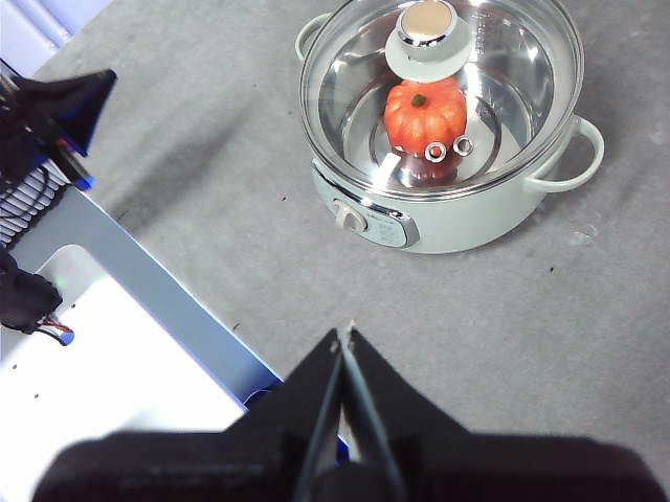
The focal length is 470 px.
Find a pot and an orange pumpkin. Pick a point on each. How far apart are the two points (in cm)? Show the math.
Pot: pixel (450, 224), depth ≈ 40.7 cm
Orange pumpkin: pixel (424, 116), depth ≈ 43.5 cm
Gap across the image ≈ 10.2 cm
Depth gap = 43.5 - 40.7 = 2.8 cm
Distance = sqrt(gap across the image^2 + depth gap^2) = sqrt(10.2^2 + 2.8^2) = 10.6 cm
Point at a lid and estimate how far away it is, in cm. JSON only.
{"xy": [440, 94], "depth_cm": 43.5}
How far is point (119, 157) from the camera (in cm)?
63.4
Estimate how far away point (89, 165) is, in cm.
63.8
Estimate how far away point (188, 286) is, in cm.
54.1
